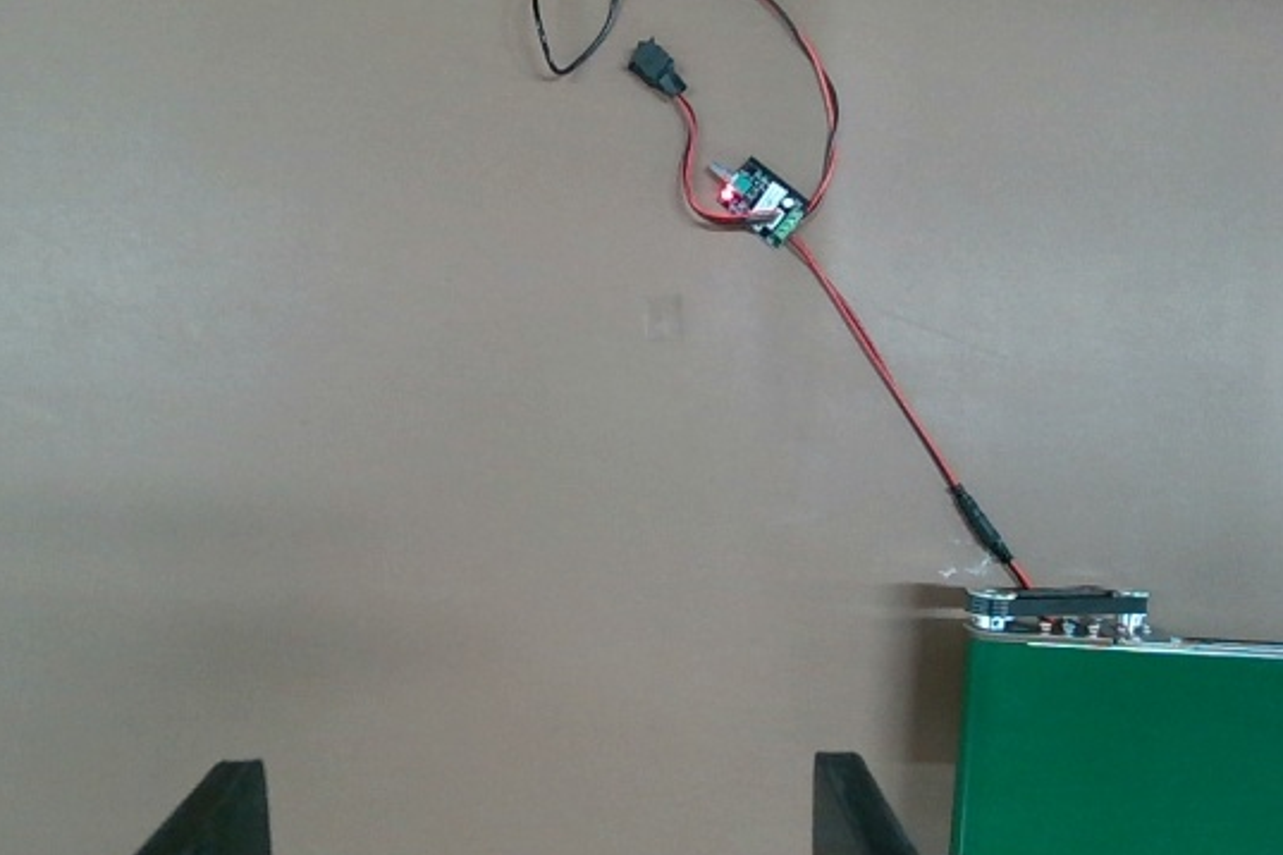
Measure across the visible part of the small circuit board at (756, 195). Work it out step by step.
True span ≈ 6.3 cm
Edge pixels: (719, 165), (796, 229)
Span in the image = √((796 - 719)² + (229 - 165)²) = 100 px
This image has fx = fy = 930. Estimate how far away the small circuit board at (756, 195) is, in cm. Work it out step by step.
Depth = focal length × true span / span in the image = 930 × 6.3 / 100 = 58.6 cm
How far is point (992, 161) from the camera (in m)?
0.589
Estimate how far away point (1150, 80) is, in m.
0.590
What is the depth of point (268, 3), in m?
0.573
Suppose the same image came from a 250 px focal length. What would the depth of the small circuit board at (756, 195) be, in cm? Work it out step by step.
Depth = focal length × true span / span in the image = 250 × 6.3 / 100 = 15.8 cm
